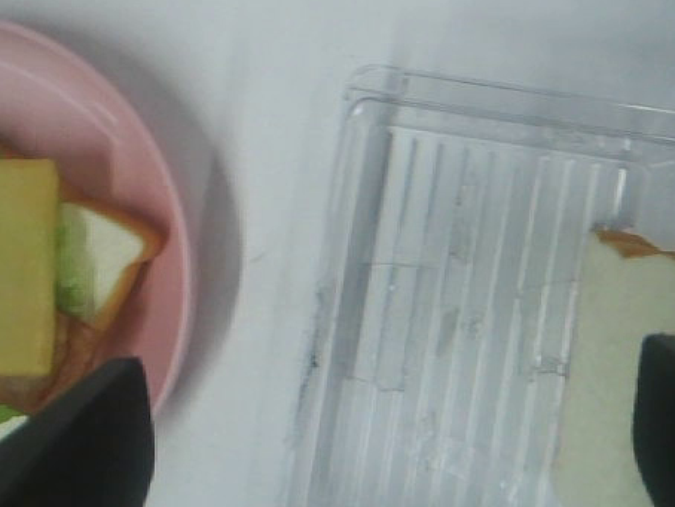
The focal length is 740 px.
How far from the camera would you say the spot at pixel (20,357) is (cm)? about 29.5 centimeters
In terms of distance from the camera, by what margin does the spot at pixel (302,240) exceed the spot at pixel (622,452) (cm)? about 7.5 centimeters
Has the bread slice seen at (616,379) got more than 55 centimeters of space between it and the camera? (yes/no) no
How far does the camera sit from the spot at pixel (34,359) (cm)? about 29.3 centimeters
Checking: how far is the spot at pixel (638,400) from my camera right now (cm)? about 11.9 centimeters
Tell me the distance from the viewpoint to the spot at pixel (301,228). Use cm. about 31.7 centimeters
